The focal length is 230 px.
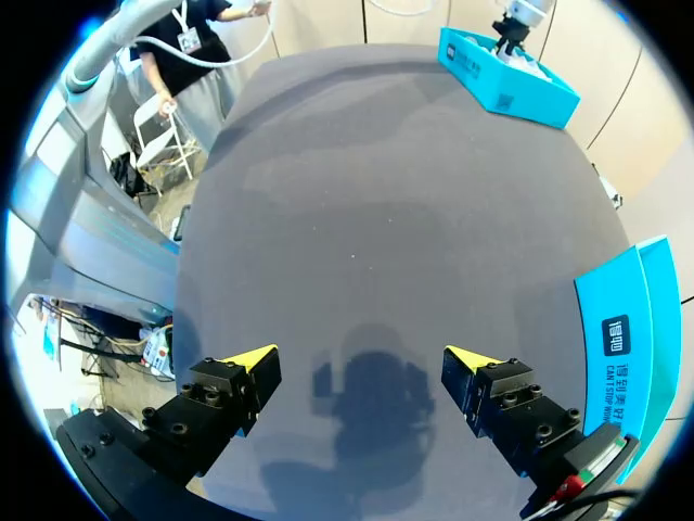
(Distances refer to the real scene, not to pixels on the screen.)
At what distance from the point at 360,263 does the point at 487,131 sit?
382 mm

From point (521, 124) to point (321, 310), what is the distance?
1.964ft

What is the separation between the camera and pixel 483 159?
1.077 feet

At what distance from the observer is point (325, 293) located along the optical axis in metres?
0.27

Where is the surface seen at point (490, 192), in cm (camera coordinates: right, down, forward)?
(20.1, -11.6, 30.4)

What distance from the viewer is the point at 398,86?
421 millimetres

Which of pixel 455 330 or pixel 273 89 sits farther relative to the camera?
pixel 273 89

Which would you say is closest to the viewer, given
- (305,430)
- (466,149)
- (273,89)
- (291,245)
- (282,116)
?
(305,430)

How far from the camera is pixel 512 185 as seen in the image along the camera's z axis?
30.8 cm

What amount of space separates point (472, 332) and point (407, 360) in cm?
8.5

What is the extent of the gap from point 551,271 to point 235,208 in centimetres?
50.4

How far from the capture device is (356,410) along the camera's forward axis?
0.22 meters

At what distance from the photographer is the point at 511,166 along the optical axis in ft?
1.06

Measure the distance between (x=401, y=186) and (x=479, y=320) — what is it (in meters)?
0.21

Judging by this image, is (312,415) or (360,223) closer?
(312,415)

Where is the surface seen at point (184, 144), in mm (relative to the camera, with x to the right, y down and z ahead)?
(-1551, -1067, 1326)

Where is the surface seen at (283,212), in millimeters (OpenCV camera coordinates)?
(-114, -79, 310)

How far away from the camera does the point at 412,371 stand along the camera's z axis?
0.763ft

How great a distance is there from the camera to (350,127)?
366mm

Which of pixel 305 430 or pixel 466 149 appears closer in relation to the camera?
pixel 305 430

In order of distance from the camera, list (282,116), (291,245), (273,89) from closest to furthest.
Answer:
(291,245)
(282,116)
(273,89)

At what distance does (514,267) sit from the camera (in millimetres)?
263

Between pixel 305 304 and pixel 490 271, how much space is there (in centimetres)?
23.9
